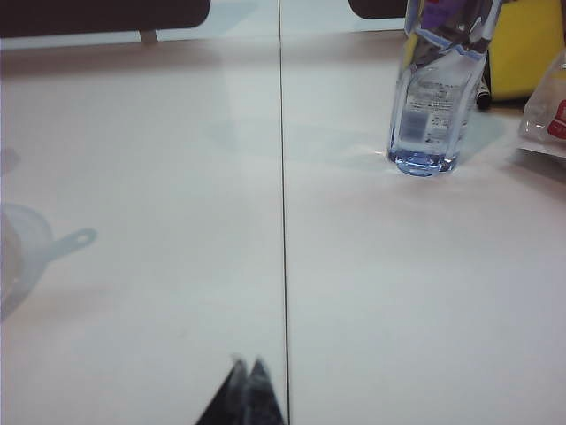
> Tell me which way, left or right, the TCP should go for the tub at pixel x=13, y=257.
Left.
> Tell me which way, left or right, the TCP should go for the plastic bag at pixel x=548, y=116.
Right.
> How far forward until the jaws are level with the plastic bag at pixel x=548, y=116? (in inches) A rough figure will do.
~11 inches.
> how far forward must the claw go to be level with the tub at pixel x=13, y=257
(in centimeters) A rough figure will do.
~16 centimeters.
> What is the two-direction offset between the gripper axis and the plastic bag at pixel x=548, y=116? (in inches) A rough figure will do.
Right: 9 inches, then down: 1 inch.
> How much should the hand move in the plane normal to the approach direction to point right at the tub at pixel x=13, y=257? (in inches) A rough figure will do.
It's 7 inches left and 4 inches down.
